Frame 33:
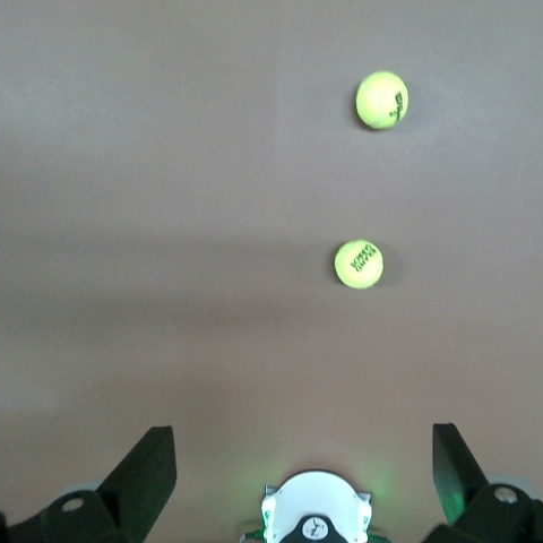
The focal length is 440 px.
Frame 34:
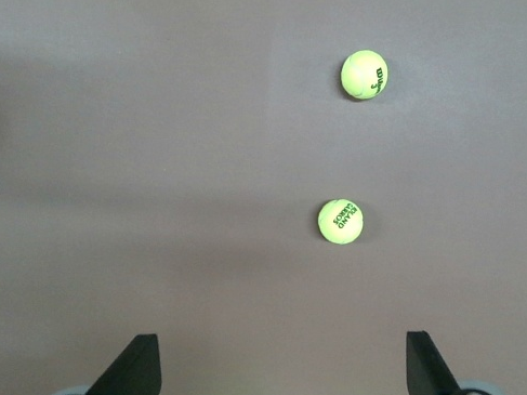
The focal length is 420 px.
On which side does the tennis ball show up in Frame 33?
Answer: right
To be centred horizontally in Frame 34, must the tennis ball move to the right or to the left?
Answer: left
